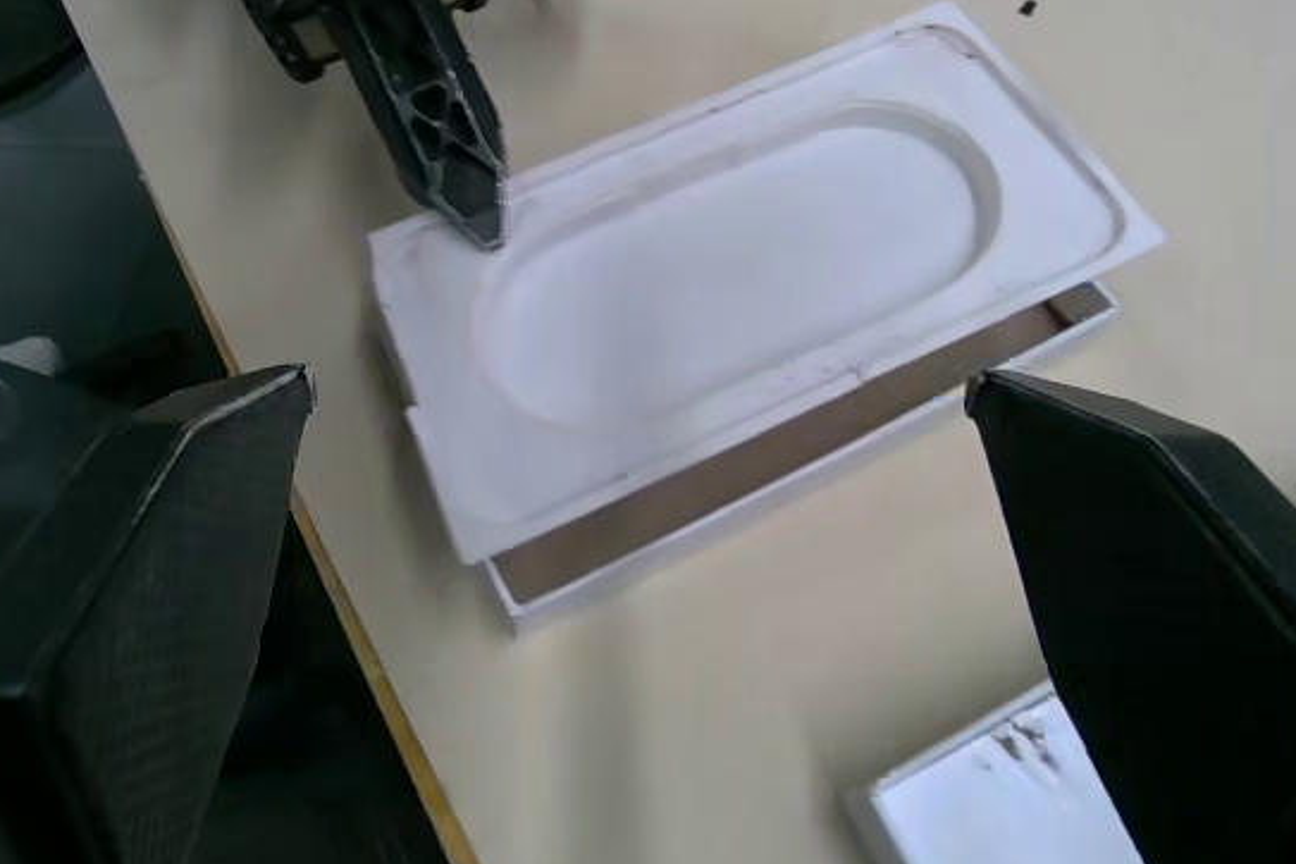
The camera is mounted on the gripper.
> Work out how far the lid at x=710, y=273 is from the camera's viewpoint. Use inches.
9.2 in
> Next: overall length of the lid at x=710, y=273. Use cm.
17.5 cm
